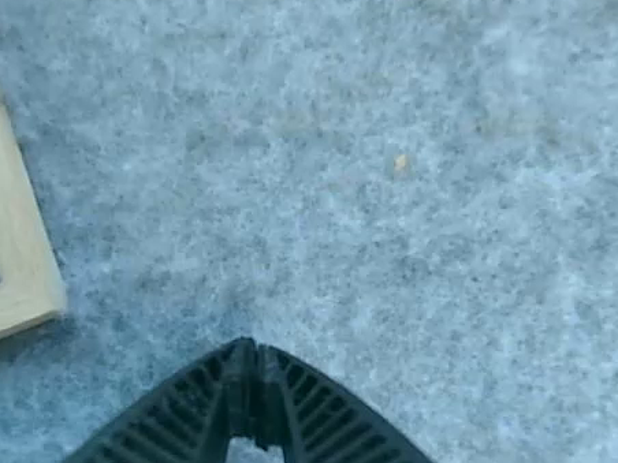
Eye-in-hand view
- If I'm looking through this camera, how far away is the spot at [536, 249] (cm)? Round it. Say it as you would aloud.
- thirteen centimetres
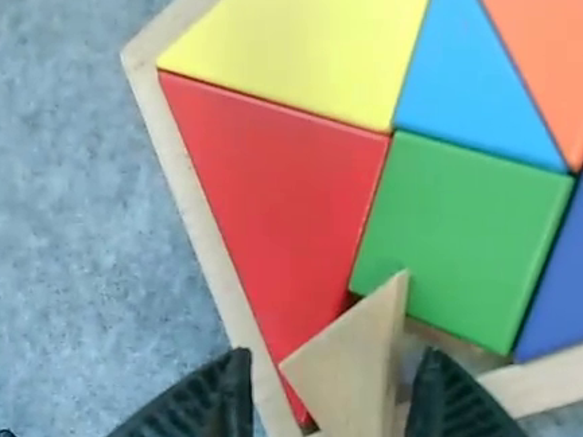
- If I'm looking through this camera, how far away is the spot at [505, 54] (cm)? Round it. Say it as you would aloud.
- eleven centimetres
